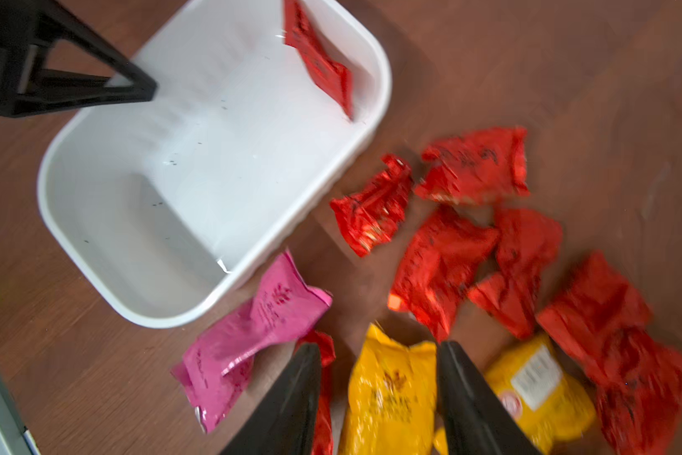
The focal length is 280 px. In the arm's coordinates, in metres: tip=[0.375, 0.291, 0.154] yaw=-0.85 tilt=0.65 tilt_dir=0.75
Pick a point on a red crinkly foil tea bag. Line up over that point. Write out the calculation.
Red crinkly foil tea bag: at (451, 245)
Going straight down, the gripper lands at: (388, 302)
Offset right in the image ≈ 0.048 m
Offset up in the image ≈ 0.043 m
Image right, in the arm's axes = (cos(yaw), sin(yaw)) = (cos(-0.85), sin(-0.85)) = (0.660, -0.751)
Image up, in the arm's axes = (-sin(yaw), cos(yaw)) = (0.751, 0.660)
Move = offset right × image right + offset up × image up = 0.048 × (0.660, -0.751) + 0.043 × (0.751, 0.660) = (0.064, -0.008) m
New position = tip + move = (0.375, 0.291) + (0.064, -0.008) = (0.439, 0.283) m
Distance to move = √(0.064² + (-0.008)²) = 0.064 m
Lined up already (within 0.02 m)? 0.064 ≥ 0.02, so no
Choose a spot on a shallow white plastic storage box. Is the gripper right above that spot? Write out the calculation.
Shallow white plastic storage box: at (179, 183)
Going straight down, the gripper lands at: (388, 302)
Offset right in the image ≈ -0.190 m
Offset up in the image ≈ 0.095 m
Image right, in the arm's axes = (cos(yaw), sin(yaw)) = (cos(-0.85), sin(-0.85)) = (0.660, -0.751)
Image up, in the arm's axes = (-sin(yaw), cos(yaw)) = (0.751, 0.660)
Move = offset right × image right + offset up × image up = -0.190 × (0.660, -0.751) + 0.095 × (0.751, 0.660) = (-0.054, 0.205) m
New position = tip + move = (0.375, 0.291) + (-0.054, 0.205) = (0.321, 0.496) m
Distance to move = √((-0.054)² + 0.205²) = 0.212 m
Lined up (within 0.02 m)? 0.212 ≥ 0.02, so no
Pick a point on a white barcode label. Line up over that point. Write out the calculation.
White barcode label: at (537, 379)
Going straight down, the gripper lands at: (388, 302)
Offset right in the image ≈ 0.104 m
Offset up in the image ≈ -0.042 m
Image right, in the arm's axes = (cos(yaw), sin(yaw)) = (cos(-0.85), sin(-0.85)) = (0.660, -0.751)
Image up, in the arm's axes = (-sin(yaw), cos(yaw)) = (0.751, 0.660)
Move = offset right × image right + offset up × image up = 0.104 × (0.660, -0.751) + (-0.042) × (0.751, 0.660) = (0.037, -0.106) m
New position = tip + move = (0.375, 0.291) + (0.037, -0.106) = (0.412, 0.185) m
Distance to move = √(0.037² + (-0.106)²) = 0.112 m
Lined up already (within 0.02 m)? 0.112 ≥ 0.02, so no
